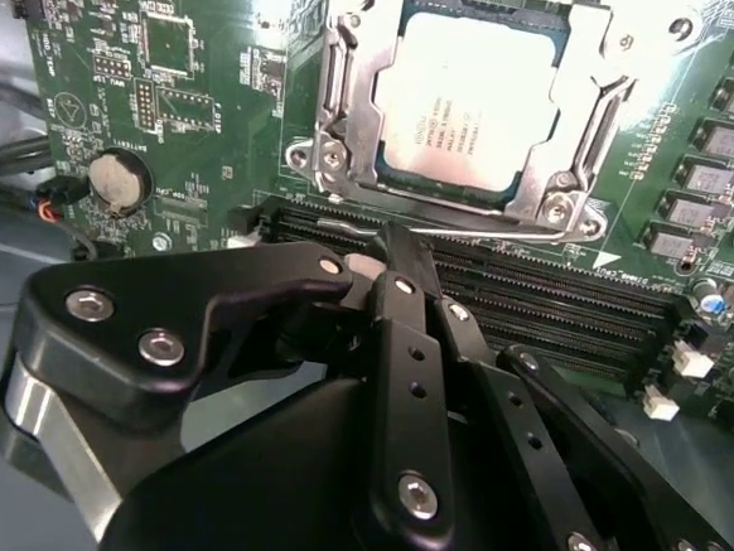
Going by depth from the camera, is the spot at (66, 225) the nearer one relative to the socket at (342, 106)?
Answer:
no
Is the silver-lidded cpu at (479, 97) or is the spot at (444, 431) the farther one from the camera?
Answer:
I think the silver-lidded cpu at (479, 97).
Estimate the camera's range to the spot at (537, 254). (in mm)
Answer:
That's 164 mm.
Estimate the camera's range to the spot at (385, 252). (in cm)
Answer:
It's roughly 13.9 cm from the lens.
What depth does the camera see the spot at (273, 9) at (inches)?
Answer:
I'd say 5.6 in.
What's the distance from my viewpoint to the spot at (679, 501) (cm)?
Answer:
8.9 cm or so.
